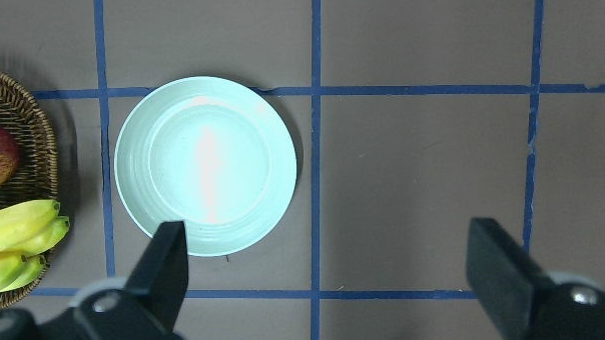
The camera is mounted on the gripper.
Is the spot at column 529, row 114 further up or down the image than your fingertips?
up
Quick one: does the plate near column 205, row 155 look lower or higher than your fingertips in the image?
higher
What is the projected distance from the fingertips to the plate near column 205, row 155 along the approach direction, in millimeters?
352
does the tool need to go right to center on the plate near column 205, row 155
no
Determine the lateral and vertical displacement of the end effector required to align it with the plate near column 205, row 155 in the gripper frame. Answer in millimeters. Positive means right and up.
(-116, -80)
